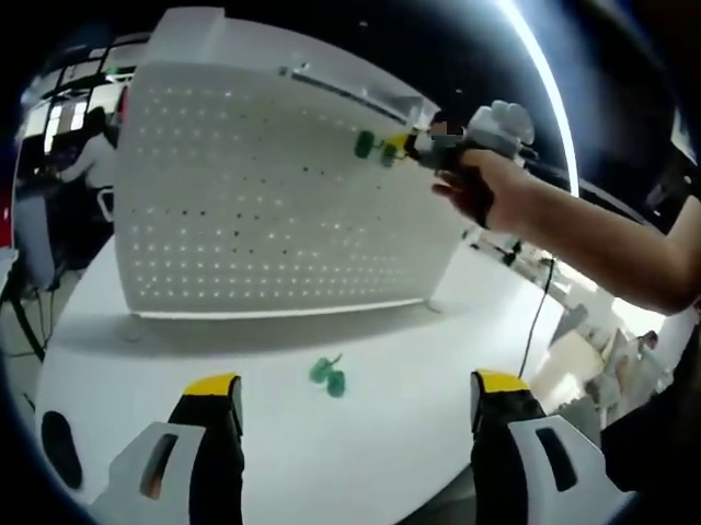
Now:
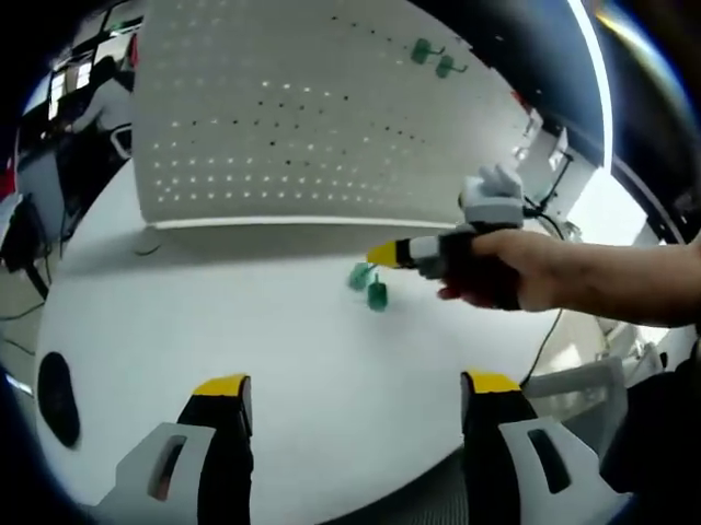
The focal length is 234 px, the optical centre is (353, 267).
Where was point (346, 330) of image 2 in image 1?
[308, 415]
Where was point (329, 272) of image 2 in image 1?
[294, 366]
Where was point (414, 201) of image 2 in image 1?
[373, 287]
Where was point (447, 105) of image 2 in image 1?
[396, 192]
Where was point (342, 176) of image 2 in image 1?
[301, 274]
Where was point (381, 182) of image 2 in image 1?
[339, 274]
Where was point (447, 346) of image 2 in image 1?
[407, 421]
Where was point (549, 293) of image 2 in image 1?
moved
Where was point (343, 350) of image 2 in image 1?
[306, 432]
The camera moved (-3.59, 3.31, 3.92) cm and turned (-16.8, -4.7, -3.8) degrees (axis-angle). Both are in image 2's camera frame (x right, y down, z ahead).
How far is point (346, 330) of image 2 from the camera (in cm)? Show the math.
Same point in image 1: (308, 415)
Lens distortion: too large to triangulate
Depth by eye ≈ 25.5 cm
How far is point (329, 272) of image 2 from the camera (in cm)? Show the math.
Same point in image 1: (294, 366)
Lens distortion: too large to triangulate
Depth by eye ≈ 31.0 cm
